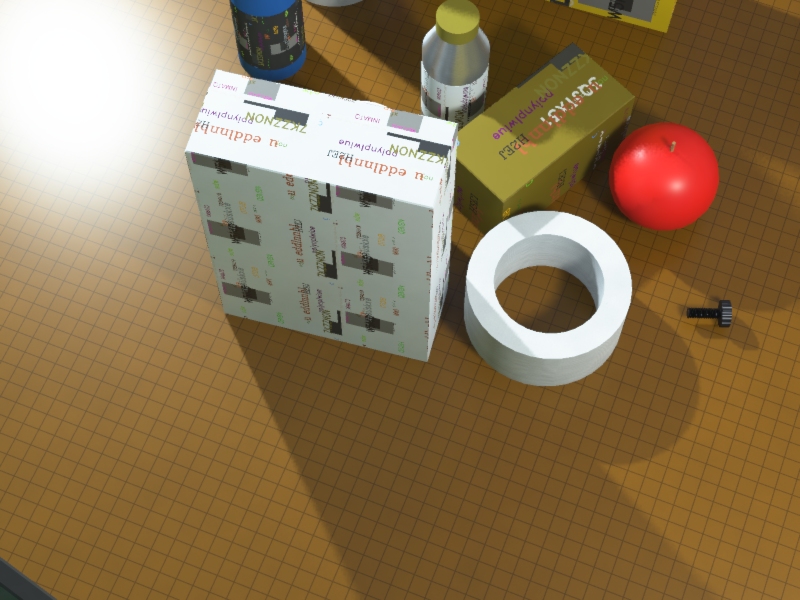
**Question:** Report the depth value at the bottle at column 455, row 65. Round it. Answer in a sentence.
**Answer:** Relative to the camera, the bottle at column 455, row 65 sits at a depth of 42 inches.

**Question:** distance from camera to the box at column 539, row 139? Round it. Answer in a sentence.
**Answer:** Looking through the camera, the box at column 539, row 139 is about 42 inches away.

**Question:** How far off is the spot at column 696, row 358 from whoever took this picture? Round it. Answer in a sentence.
**Answer:** Relative to the camera, the spot at column 696, row 358 sits at a depth of 42 inches.

**Question:** Please compute the straight-line distance between the box at column 539, row 139 and the bottle at column 455, row 65. Round it. Answer in a sentence.
**Answer:** The vector from the box at column 539, row 139 to the bottle at column 455, row 65 has a length of 3 inches.

**Question:** Tell me the distance from the viewpoint to the spot at column 548, row 41. Round it. Answer in a sentence.
**Answer:** The distance from the camera to the spot at column 548, row 41 is 47 inches.

**Question:** Along the viewing direction, how far away is the spot at column 598, row 323? Round it. Answer in a sentence.
**Answer:** The spot at column 598, row 323 lies at roughly 40 inches from the camera.

**Question:** So how far is the spot at column 696, row 358 from the spot at column 129, row 424? Round it. Answer in a sentence.
**Answer:** Between the spot at column 696, row 358 and the spot at column 129, row 424, the distance is 16 inches.

**Question:** From the camera, how far is the spot at column 491, row 307? Round it. Answer in a sentence.
**Answer:** The camera's distance to the spot at column 491, row 307 comes out to 41 inches.

